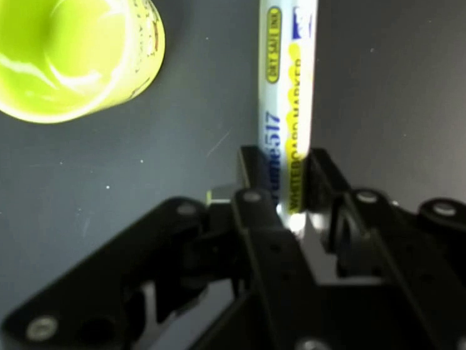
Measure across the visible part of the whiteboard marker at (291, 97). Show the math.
True span: about 1.9 cm
Endpoints: (257, 96), (312, 98)
Span in pixels = sqrt((312 - 257)^2 + (98 - 96)^2) = 55 px
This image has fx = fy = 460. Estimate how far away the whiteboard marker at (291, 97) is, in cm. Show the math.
Depth = focal length * true span / span in pixels = 460 * 1.9 / 55 = 15.9 cm
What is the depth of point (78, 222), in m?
0.327
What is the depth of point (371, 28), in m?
0.291
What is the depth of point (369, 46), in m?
0.292
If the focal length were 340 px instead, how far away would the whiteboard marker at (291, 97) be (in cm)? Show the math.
Depth = focal length * true span / span in pixels = 340 * 1.9 / 55 = 11.7 cm
